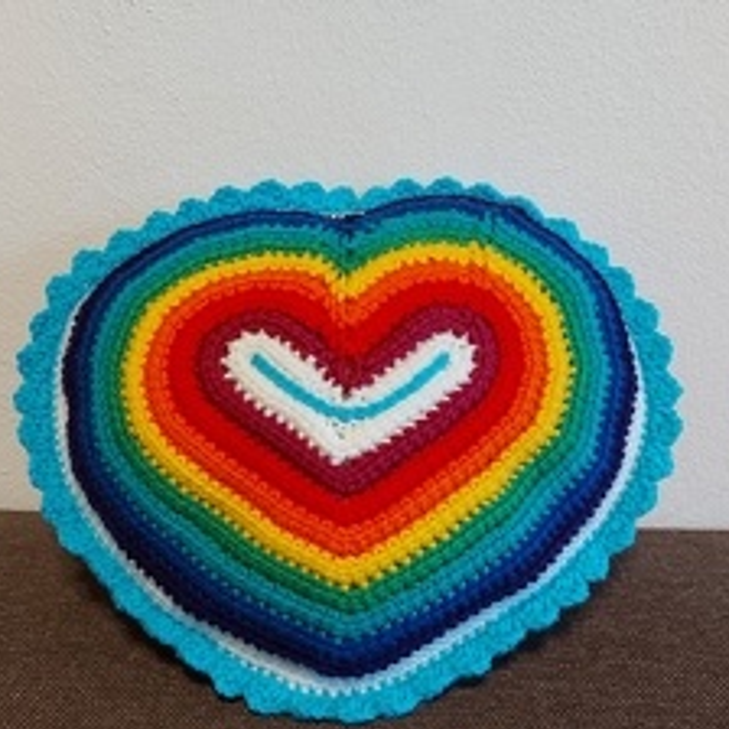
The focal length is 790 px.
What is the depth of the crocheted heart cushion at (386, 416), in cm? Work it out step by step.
Opposite edges: (17, 437), (678, 437)
True span ≈ 36.5 cm
Span in pixels = 678 - 17 = 661 px
Distance from the camera = focal length × true span / span in pixels = 790 × 36.5 / 661 = 43.6 cm
